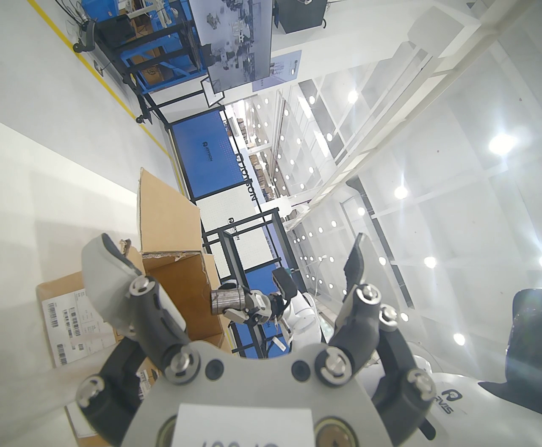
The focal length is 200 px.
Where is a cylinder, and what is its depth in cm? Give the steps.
Location: (222, 298)
Opposite edges: (211, 302), (244, 299)
Size in pixels = √((244 − 211)² + (302 − 299)²) = 33 px
Physical size ≈ 7.0 cm
Depth = focal length × physical size ÷ size in pixels = 200 × 7.0 ÷ 33 = 42.4 cm
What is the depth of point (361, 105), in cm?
426.1
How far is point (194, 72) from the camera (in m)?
2.908
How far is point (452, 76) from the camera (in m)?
3.570
